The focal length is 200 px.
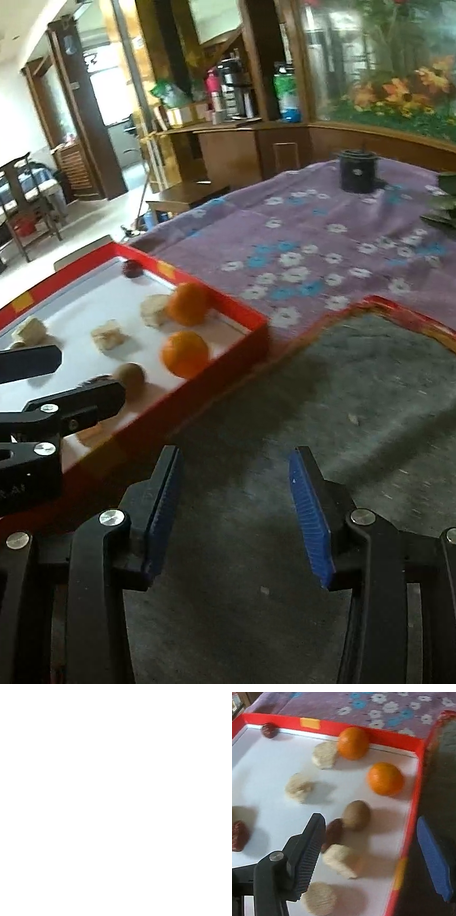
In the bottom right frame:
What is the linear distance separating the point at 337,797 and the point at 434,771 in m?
0.106

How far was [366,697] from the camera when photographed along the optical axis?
275mm

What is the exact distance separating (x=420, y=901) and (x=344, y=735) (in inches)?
6.63

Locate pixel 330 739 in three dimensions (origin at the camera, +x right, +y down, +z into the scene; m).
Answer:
(-0.017, -0.075, 0.229)

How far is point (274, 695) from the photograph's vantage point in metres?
0.292

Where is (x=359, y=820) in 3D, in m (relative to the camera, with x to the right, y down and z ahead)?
(0.012, 0.014, 0.160)

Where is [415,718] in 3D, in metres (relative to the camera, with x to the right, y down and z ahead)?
(0.097, -0.115, 0.242)

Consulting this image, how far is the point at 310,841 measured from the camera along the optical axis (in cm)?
9.7

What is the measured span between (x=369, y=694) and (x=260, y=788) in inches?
8.44

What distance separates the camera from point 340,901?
14.6cm

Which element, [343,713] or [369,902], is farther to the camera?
[343,713]

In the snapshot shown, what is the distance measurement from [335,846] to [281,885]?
75 millimetres

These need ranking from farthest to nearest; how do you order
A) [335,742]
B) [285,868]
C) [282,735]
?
[282,735], [335,742], [285,868]

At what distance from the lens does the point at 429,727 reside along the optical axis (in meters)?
0.232

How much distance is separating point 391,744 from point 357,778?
54 mm

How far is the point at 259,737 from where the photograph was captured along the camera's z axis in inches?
9.78

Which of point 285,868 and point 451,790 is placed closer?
point 285,868

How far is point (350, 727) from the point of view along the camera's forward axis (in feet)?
0.642

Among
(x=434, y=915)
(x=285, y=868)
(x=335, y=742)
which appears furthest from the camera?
(x=335, y=742)

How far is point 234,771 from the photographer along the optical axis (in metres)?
0.224

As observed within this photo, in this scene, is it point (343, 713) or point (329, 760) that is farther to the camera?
point (343, 713)

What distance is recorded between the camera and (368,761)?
20.8 cm

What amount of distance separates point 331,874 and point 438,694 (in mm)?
304
